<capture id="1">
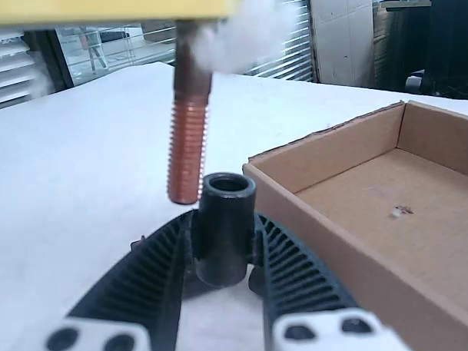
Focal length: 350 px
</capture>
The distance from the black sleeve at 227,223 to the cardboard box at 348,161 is 181 mm.
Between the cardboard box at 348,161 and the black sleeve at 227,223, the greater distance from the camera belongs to the cardboard box.
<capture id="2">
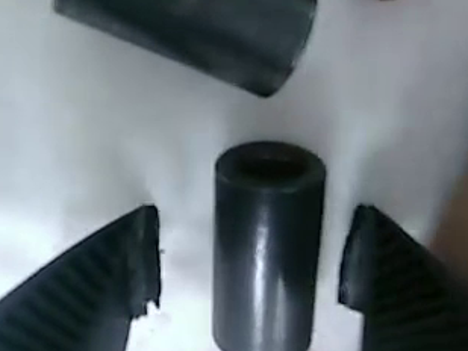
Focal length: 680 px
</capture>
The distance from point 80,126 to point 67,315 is 46 mm.
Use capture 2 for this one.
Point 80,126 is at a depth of 135 mm.
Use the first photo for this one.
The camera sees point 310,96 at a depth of 465 mm.
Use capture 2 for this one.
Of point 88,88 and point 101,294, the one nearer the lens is point 101,294.
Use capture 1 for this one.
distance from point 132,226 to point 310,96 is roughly 310 mm
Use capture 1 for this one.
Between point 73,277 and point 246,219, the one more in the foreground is point 246,219.
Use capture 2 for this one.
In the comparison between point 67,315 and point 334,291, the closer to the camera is point 67,315.
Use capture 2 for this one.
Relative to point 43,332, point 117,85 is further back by 34 mm.
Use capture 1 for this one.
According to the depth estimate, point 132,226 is 253 mm from the camera.
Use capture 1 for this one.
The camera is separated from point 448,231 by 213 mm.
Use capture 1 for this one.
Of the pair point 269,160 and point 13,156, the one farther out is point 13,156.
